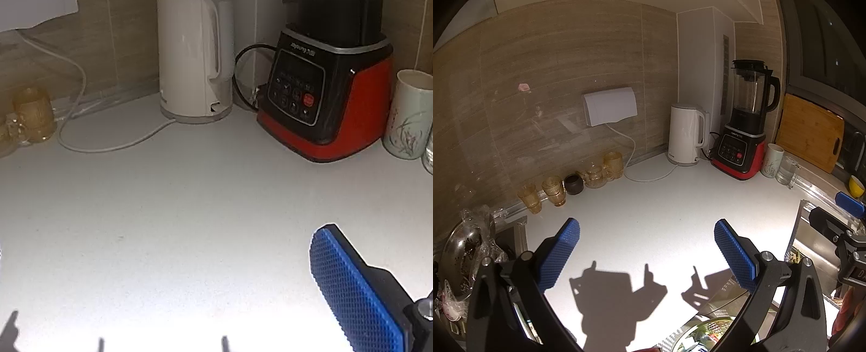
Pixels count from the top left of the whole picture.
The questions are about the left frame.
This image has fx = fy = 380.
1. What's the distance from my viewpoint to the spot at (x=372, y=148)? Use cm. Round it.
roughly 65 cm
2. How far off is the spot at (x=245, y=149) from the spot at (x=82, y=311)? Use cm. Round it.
roughly 38 cm
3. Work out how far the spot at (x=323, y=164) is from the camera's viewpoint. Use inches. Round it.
roughly 24 in
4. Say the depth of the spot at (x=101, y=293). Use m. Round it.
roughly 0.41 m
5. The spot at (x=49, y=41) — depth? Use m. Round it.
roughly 0.63 m
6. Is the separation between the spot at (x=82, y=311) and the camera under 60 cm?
yes
